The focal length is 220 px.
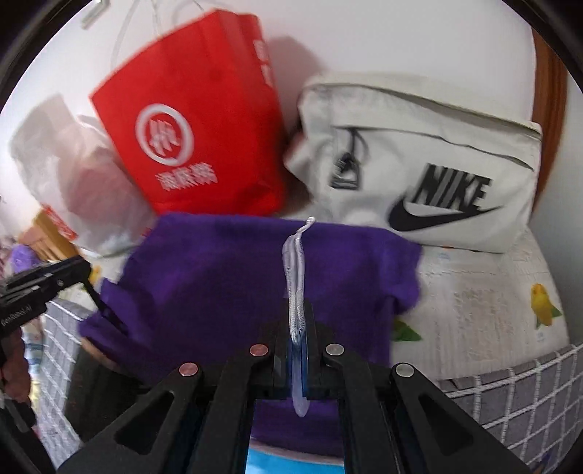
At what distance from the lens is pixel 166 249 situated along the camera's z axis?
286 mm

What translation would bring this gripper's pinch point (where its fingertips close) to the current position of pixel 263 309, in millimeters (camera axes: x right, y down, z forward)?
(-34, 25, 89)

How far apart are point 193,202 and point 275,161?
0.427ft

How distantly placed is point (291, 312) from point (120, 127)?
1.029 ft

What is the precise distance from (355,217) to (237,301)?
153 mm

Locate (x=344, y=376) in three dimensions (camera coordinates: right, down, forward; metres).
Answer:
(0.016, 0.042, 0.063)

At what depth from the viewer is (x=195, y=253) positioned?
0.925ft

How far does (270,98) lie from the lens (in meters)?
0.234

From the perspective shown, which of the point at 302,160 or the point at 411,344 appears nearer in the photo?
the point at 411,344

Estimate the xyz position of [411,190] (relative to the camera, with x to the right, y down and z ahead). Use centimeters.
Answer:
(11.0, -5.5, 19.0)

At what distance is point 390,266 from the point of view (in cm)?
18.9

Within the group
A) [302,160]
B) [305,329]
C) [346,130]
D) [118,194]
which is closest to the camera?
[305,329]

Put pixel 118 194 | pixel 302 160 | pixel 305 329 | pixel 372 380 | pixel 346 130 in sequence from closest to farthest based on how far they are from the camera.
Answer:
pixel 372 380
pixel 305 329
pixel 346 130
pixel 302 160
pixel 118 194

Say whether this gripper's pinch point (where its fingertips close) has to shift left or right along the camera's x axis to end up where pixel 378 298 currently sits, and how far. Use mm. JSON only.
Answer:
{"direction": "right", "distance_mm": 69}

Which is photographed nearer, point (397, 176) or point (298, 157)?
point (397, 176)

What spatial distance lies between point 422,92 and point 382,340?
231mm

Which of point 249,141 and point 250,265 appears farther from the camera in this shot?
point 250,265

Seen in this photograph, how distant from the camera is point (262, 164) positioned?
241 mm

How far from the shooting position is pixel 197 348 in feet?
0.648

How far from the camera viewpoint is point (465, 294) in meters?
0.187

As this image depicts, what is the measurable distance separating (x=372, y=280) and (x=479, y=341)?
13.5cm

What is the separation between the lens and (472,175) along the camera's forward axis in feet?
0.536

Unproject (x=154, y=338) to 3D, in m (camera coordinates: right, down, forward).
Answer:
(-0.164, 0.104, 0.207)

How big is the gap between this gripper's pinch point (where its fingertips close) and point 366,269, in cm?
10.5

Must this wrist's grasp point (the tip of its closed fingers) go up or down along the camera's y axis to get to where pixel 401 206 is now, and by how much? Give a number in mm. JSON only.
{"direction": "up", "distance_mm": 77}

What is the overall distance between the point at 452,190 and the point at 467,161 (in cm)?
3.6

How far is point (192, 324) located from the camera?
0.709ft
